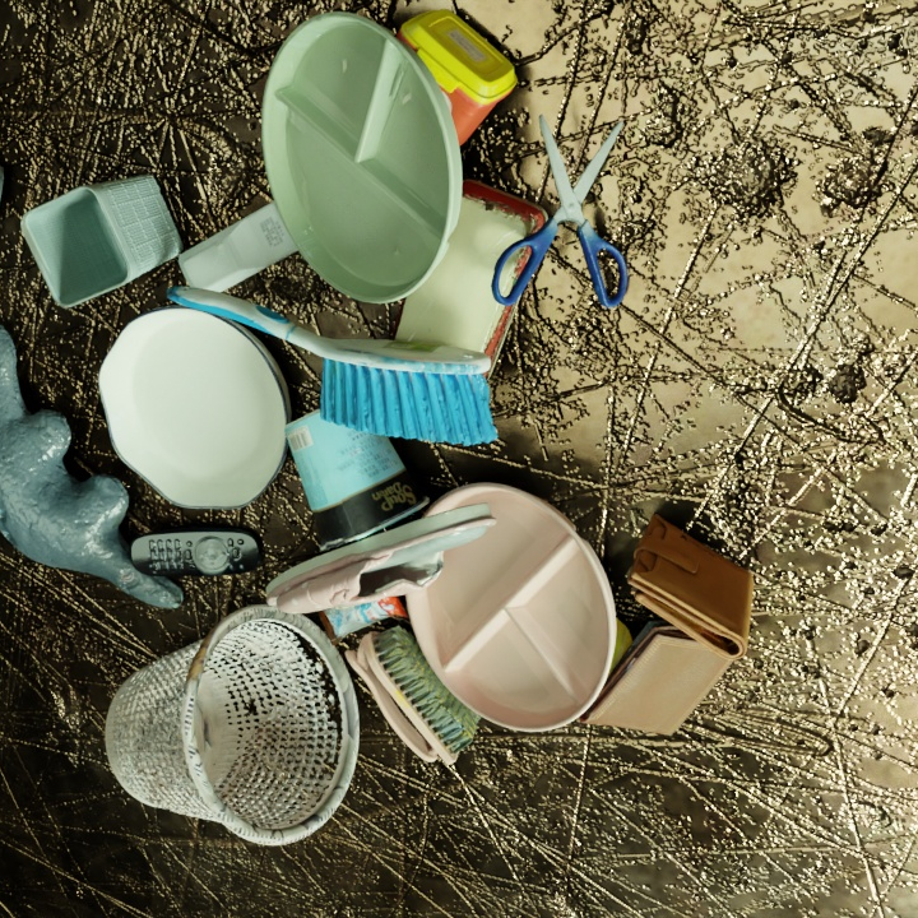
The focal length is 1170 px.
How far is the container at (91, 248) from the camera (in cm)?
106.4
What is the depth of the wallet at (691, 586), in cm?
96.1
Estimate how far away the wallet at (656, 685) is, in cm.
103.0
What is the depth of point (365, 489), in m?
1.012
